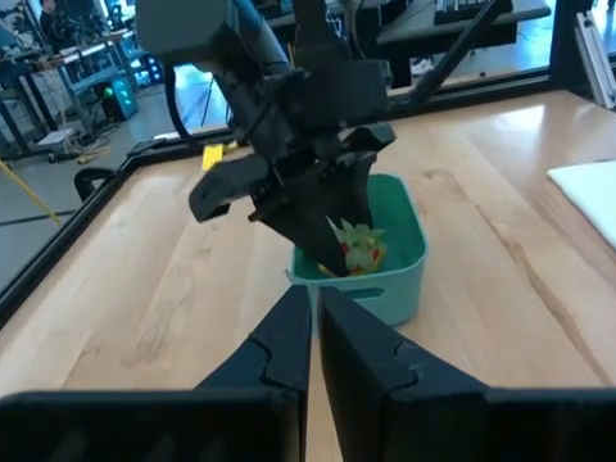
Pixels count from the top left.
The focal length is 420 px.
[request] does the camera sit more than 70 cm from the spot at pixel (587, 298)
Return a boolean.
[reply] false
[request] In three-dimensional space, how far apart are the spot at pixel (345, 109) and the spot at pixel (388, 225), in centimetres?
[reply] 16.5 cm or so.
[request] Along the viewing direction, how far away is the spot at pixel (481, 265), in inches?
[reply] About 14.0 in from the camera.
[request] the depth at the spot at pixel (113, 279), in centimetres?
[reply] Its depth is about 43.5 cm.
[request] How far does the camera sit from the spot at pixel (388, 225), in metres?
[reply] Looks like 0.404 m.
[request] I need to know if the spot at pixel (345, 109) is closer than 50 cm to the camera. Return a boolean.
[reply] true
